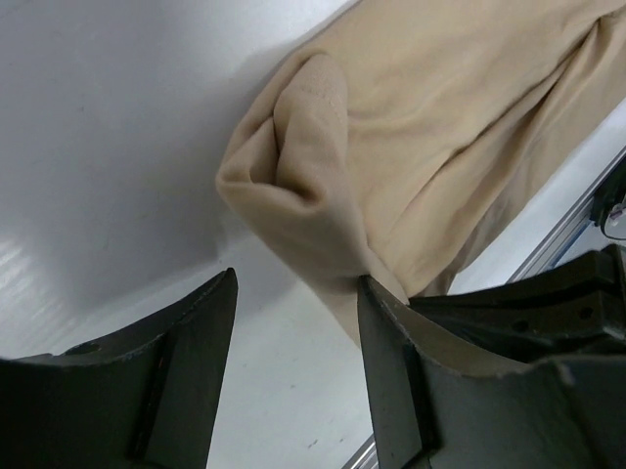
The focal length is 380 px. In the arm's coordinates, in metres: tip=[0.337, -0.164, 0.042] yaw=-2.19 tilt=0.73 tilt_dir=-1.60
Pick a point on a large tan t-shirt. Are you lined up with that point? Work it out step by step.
Large tan t-shirt: pixel (407, 132)
Spot straight below the gripper: (255, 247)
Error right in the picture: about 0.083 m
Error up in the picture: about 0.042 m
Picture right, in the arm's axes = (cos(yaw), sin(yaw)) = (cos(-2.19), sin(-2.19)) = (-0.580, -0.814)
Picture up, in the arm's axes = (-sin(yaw), cos(yaw)) = (0.814, -0.580)
Move = error right * picture right + error up * picture up = 0.083 * (-0.580, -0.814) + 0.042 * (0.814, -0.580) = (-0.014, -0.092) m
Target = tip + move = (0.337, -0.164) + (-0.014, -0.092) = (0.323, -0.256) m
Distance to move = sqrt((-0.014)^2 + (-0.092)^2) = 0.093 m
Lined up (within 0.02 m)? 0.093 >= 0.02, so no
